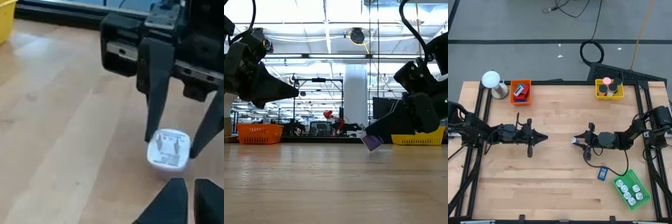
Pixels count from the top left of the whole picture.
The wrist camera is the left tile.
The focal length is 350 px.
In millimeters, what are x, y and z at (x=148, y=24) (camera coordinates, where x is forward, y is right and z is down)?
(589, 62, -147)

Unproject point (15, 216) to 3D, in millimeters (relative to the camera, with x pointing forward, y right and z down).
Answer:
(235, -63, 69)

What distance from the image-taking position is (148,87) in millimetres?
302

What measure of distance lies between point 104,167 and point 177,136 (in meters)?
0.070

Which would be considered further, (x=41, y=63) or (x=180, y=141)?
(x=41, y=63)

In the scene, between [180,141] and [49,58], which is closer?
[180,141]

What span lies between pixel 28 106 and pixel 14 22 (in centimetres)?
29.2

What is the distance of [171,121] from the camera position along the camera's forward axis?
0.355 meters

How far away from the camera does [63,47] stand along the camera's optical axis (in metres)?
0.519

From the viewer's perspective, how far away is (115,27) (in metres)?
0.294

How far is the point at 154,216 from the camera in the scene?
76 millimetres

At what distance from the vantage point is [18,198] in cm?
25.0

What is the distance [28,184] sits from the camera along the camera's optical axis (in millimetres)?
263

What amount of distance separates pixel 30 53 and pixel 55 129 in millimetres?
197

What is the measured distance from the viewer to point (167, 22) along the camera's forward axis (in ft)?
1.972

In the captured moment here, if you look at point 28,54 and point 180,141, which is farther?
point 28,54

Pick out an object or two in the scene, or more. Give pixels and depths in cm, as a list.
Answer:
- adapter [168,147]: 24.4 cm

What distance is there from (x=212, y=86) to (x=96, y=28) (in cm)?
35.4
